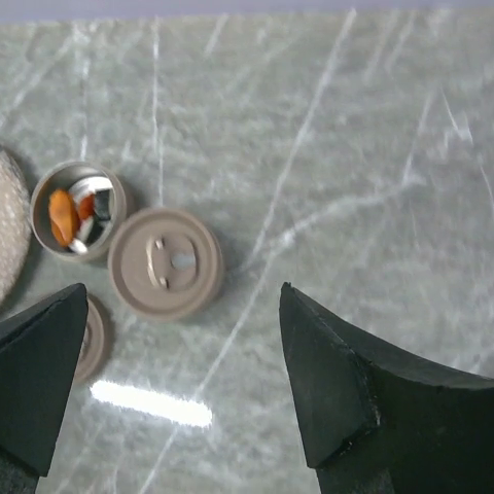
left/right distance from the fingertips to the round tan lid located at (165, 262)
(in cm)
2.6 cm left
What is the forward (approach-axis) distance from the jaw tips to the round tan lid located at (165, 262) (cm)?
about 16.6 cm
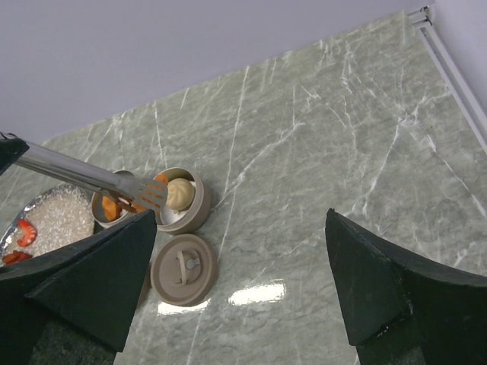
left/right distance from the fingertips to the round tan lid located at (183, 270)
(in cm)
9.7 cm left
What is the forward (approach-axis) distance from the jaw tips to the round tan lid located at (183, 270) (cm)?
about 10.7 cm
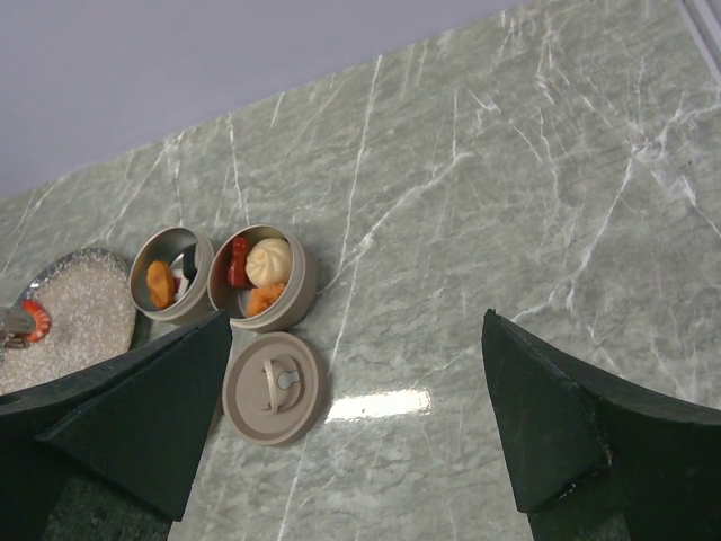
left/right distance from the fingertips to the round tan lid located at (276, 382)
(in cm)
9.0 cm left
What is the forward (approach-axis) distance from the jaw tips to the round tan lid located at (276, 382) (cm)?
about 11.6 cm
